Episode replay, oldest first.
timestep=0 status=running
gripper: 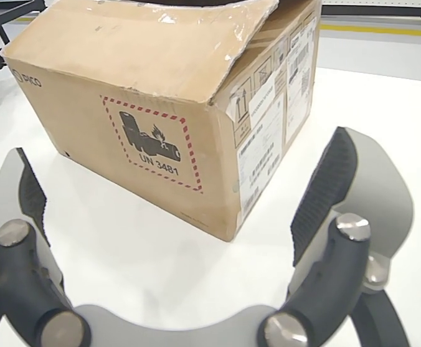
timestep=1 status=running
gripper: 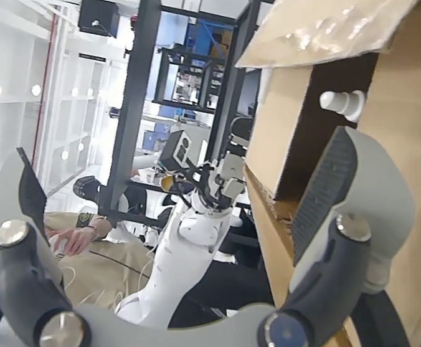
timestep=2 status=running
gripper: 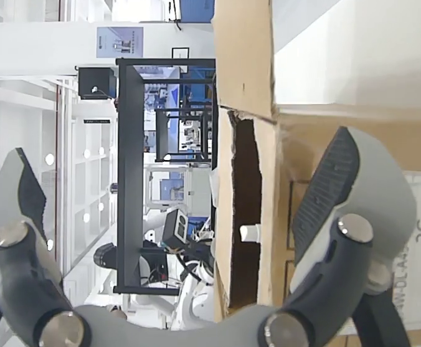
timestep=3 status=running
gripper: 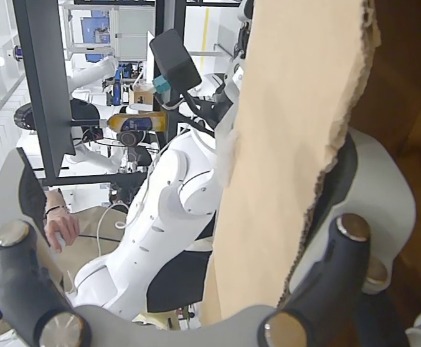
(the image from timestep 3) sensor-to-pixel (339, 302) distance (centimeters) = 7.4
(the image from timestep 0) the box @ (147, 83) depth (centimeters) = 21.7
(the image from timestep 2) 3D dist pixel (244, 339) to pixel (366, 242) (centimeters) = 3.6
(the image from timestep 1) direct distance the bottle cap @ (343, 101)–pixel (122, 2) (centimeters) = 407.9
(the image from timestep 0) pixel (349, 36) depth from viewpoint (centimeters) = 200.9
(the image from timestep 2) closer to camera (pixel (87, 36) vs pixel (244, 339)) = pixel (244, 339)
